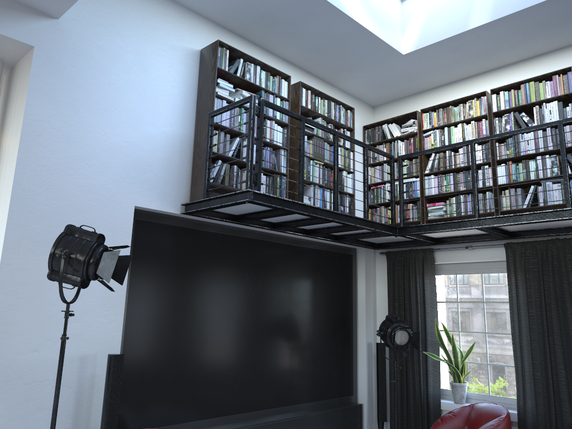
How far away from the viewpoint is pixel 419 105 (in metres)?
6.72

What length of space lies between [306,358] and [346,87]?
3.52m

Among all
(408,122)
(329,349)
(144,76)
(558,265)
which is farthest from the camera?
(408,122)

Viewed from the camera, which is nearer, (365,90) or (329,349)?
(329,349)

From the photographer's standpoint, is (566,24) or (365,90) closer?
(566,24)

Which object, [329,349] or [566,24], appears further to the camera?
[329,349]

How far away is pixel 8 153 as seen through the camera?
12.5 ft

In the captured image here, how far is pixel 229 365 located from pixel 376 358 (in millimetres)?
2376

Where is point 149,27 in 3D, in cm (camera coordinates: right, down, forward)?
(-128, -157, 465)

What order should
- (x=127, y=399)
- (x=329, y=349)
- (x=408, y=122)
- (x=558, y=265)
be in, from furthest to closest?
(x=408, y=122) → (x=329, y=349) → (x=558, y=265) → (x=127, y=399)

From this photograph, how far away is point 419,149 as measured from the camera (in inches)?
248

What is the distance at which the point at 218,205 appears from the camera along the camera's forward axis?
4.21 metres

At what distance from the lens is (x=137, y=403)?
13.7 feet

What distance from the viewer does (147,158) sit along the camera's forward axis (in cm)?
443

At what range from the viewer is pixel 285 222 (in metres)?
5.26

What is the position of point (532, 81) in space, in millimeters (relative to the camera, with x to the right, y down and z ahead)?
(2714, -1242, 5447)

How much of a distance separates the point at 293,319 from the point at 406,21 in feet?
12.2

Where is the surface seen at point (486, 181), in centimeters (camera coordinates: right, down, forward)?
(227, -15, 560)

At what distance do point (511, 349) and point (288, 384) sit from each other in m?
2.50

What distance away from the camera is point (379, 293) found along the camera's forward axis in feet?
21.7

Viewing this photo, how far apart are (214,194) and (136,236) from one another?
0.89 meters

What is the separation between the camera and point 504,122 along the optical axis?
18.3 ft

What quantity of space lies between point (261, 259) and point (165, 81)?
2.11 metres
